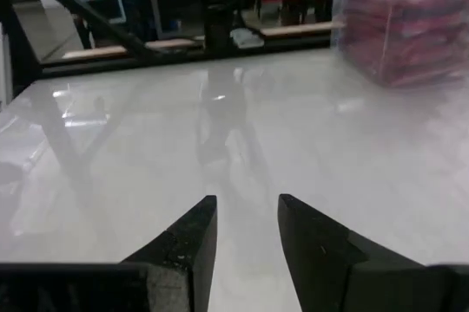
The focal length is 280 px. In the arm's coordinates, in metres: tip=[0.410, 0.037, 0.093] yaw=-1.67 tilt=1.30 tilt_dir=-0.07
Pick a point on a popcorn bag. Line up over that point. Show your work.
Popcorn bag: pixel (413, 42)
Going straight down, the gripper lands: below the picture
Error right in the picture ≈ 0.224 m
Error up in the picture ≈ 0.278 m
Picture right, in the arm's axes = (cos(yaw), sin(yaw)) = (cos(-1.67), sin(-1.67)) = (-0.099, -0.995)
Picture up, in the arm's axes = (-sin(yaw), cos(yaw)) = (0.995, -0.099)
Move = error right × picture right + error up × picture up = 0.224 × (-0.099, -0.995) + 0.278 × (0.995, -0.099) = (0.254, -0.250) m
Goal = tip + move = (0.410, 0.037) + (0.254, -0.250) = (0.664, -0.213) m
Distance to move = √(0.254² + (-0.250)²) = 0.356 m
Lined up before the move (within 0.02 m)? 0.356 ≥ 0.02, so no
